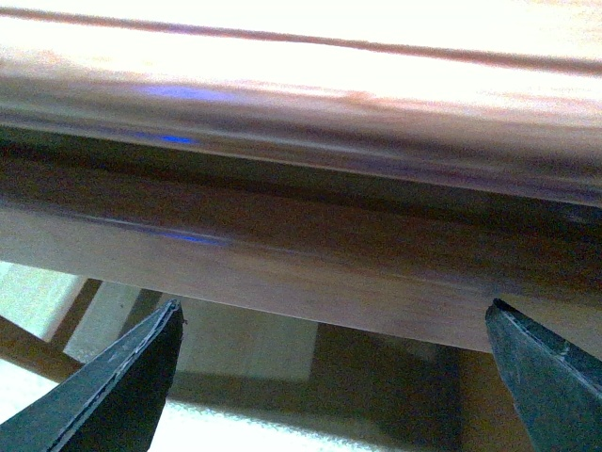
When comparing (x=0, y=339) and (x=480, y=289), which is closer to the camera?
(x=480, y=289)

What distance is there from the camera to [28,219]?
0.124m

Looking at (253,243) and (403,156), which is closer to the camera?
(403,156)

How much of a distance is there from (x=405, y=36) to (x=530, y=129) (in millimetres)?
26

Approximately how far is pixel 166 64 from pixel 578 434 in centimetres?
10.5

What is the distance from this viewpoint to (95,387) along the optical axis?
0.223ft

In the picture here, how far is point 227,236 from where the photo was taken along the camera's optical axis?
11.1 centimetres

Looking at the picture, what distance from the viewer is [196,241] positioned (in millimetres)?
112

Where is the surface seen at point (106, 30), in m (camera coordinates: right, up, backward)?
(-0.036, 0.037, -0.068)

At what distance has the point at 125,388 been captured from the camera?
73 mm

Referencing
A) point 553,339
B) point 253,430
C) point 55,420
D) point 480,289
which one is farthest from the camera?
point 253,430

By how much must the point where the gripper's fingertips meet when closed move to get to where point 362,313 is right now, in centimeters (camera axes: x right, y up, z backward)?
(1.1, -0.3, -1.8)

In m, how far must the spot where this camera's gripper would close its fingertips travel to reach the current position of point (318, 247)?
0.019

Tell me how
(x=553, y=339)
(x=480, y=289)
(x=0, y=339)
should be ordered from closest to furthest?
1. (x=553, y=339)
2. (x=480, y=289)
3. (x=0, y=339)

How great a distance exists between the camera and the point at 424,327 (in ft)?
0.383

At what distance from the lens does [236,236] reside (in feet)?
0.363

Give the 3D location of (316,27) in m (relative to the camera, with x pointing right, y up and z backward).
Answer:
(0.003, 0.036, -0.066)

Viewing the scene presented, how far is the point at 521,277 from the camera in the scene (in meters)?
0.104

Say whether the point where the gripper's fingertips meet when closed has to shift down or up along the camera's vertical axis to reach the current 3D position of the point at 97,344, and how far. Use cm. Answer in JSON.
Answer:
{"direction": "down", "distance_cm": 21.6}

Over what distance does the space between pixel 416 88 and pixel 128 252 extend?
4.04 inches

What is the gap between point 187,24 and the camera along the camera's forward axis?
0.222 ft

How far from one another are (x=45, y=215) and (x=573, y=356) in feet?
0.486

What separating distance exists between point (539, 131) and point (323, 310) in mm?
80

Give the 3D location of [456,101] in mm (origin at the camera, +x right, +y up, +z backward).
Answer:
(26, 21, -61)

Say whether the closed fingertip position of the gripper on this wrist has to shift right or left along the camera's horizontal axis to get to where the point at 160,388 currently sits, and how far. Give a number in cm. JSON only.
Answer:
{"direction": "left", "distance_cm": 4.1}

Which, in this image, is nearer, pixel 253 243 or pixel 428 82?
pixel 428 82

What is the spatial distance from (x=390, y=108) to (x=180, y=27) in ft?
0.134
